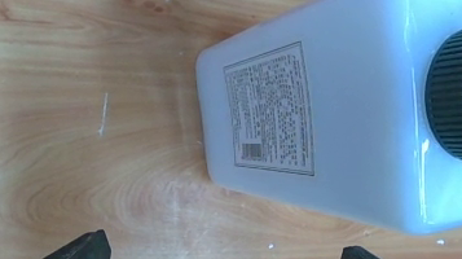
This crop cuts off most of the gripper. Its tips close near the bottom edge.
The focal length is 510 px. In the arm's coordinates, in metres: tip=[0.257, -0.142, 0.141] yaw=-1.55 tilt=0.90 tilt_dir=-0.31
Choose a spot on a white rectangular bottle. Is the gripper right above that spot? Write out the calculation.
White rectangular bottle: at (360, 93)
Where the gripper would land: (133, 213)
Error right in the picture ~ 0.036 m
Error up in the picture ~ 0.046 m
Picture right, in the arm's axes = (cos(yaw), sin(yaw)) = (cos(-1.55), sin(-1.55)) = (0.021, -1.000)
Picture up, in the arm's axes = (-sin(yaw), cos(yaw)) = (1.000, 0.021)
Move = error right * picture right + error up * picture up = 0.036 * (0.021, -1.000) + 0.046 * (1.000, 0.021) = (0.047, -0.035) m
New position = tip + move = (0.257, -0.142) + (0.047, -0.035) = (0.304, -0.177) m
Length of the move = sqrt(0.047**2 + (-0.035)**2) = 0.059 m
Lined up (within 0.02 m)? 0.059 >= 0.02, so no
